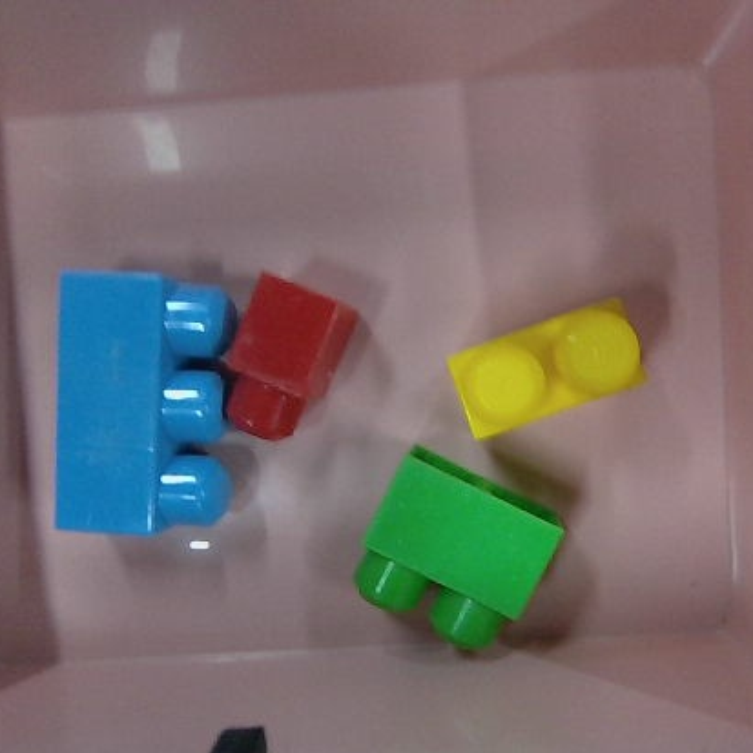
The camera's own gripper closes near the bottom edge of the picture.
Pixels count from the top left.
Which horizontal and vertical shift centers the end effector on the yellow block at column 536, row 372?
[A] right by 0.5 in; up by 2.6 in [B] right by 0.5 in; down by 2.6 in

A

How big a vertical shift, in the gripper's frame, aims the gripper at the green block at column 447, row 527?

up by 0.4 in

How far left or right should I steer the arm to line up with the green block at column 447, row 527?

left by 0.6 in

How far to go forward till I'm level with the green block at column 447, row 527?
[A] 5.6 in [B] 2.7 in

A

